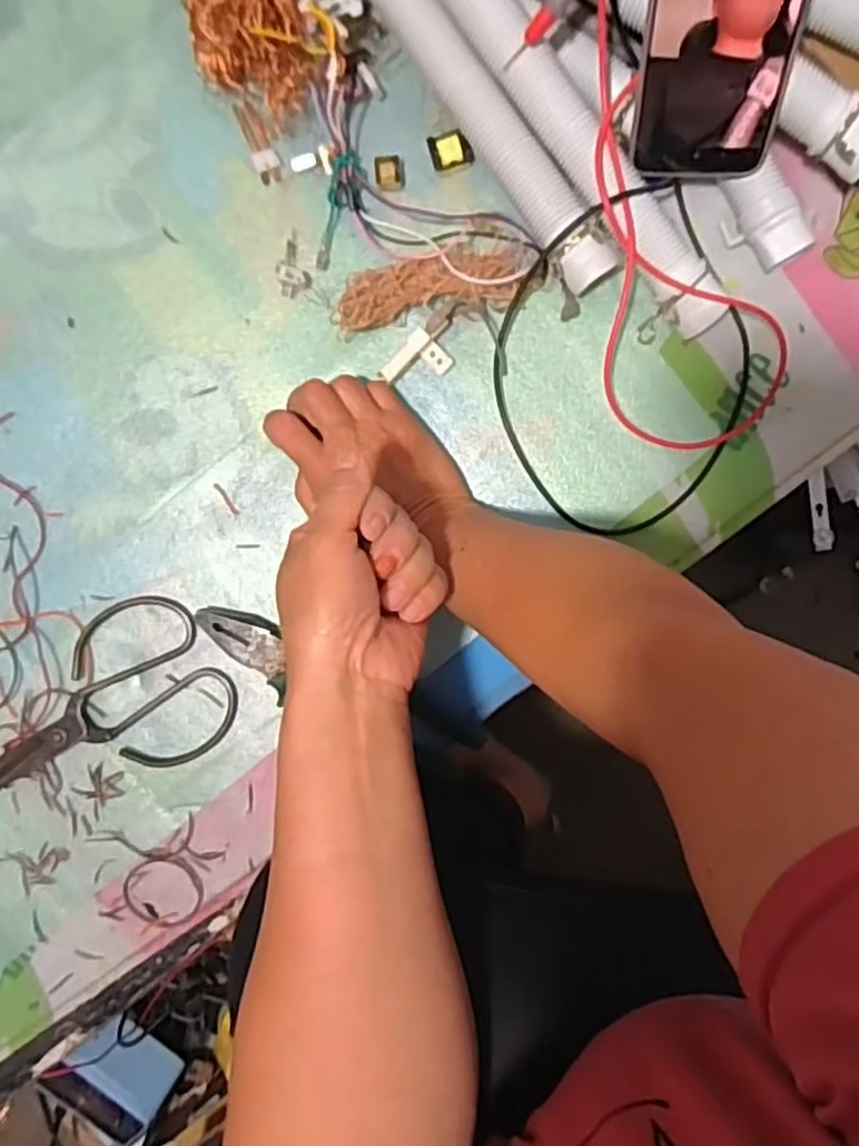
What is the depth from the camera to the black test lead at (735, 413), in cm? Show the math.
Opposite edges: (557, 234), (682, 504)
Actual span parallel to the image plane ≈ 18.1 cm
Span in the image = sqrt((682 - 557)^2 + (504 - 234)^2) = 298 px
Focal length ≈ 760 px
Depth = focal length * actual span / span in the image = 760 * 18.1 / 298 = 46.2 cm
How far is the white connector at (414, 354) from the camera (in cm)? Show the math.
Opposite edges: (428, 332), (386, 382)
Actual span parallel to the image plane ≈ 4.1 cm
Span in the image = sqrt((428 - 386)^2 + (382 - 332)^2) = 65 px
Depth = focal length * actual span / span in the image = 760 * 4.1 / 65 = 47.9 cm
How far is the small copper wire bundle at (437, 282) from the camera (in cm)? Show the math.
Opposite edges: (338, 300), (522, 269)
Actual span parallel to the image plane ≈ 11.5 cm
Span in the image = sqrt((522 - 338)^2 + (300 - 269)^2) = 187 px
Depth = focal length * actual span / span in the image = 760 * 11.5 / 187 = 46.7 cm
